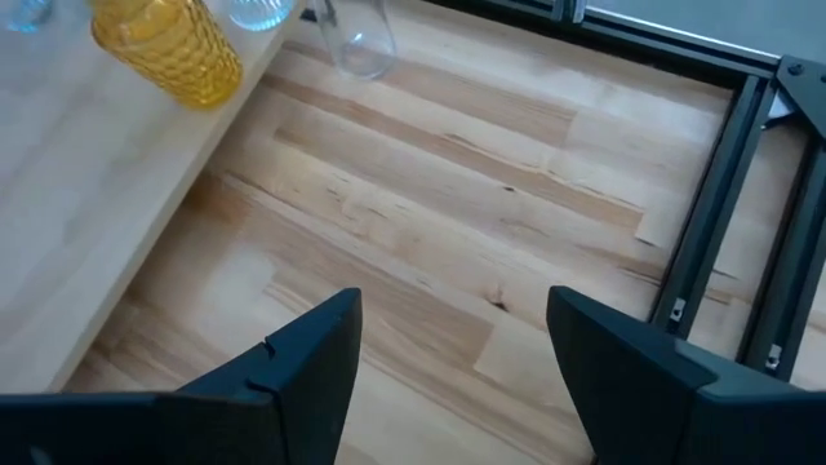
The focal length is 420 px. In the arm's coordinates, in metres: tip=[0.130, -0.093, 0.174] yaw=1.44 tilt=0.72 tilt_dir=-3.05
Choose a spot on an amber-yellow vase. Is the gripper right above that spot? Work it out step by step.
Amber-yellow vase: at (161, 34)
Where the gripper would land: (489, 352)
Gap right in the picture ~ -0.193 m
Gap up in the picture ~ 0.189 m
Picture right, in the arm's axes = (cos(yaw), sin(yaw)) = (cos(1.44), sin(1.44)) = (0.130, 0.991)
Picture up, in the arm's axes = (-sin(yaw), cos(yaw)) = (-0.991, 0.130)
Move = gap right * picture right + gap up * picture up = -0.193 * (0.130, 0.991) + 0.189 * (-0.991, 0.130) = (-0.212, -0.167) m
Goal = tip + move = (0.130, -0.093) + (-0.212, -0.167) = (-0.082, -0.260) m
Distance to move = sqrt((-0.212)**2 + (-0.167)**2) = 0.270 m
Lined up (within 0.02 m)? 0.270 >= 0.02, so no
